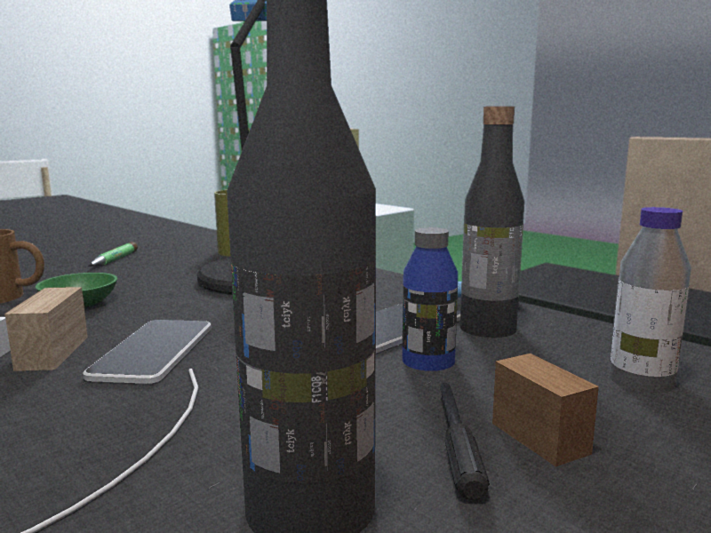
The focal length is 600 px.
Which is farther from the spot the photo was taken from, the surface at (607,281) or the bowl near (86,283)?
The surface at (607,281)
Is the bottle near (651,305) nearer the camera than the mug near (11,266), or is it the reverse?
The bottle
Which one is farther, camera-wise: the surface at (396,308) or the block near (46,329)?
The surface at (396,308)
